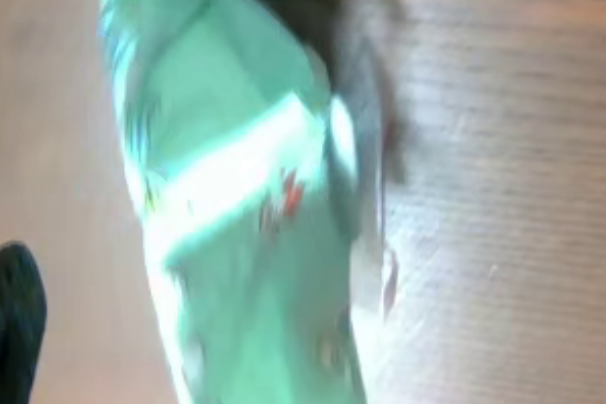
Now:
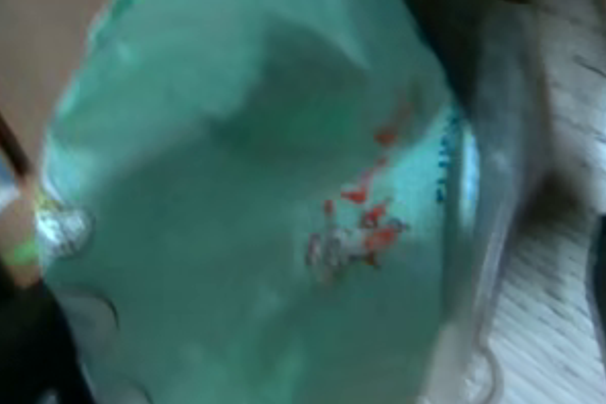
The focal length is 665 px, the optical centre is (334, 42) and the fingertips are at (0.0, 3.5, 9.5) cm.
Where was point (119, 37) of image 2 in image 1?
[163, 94]
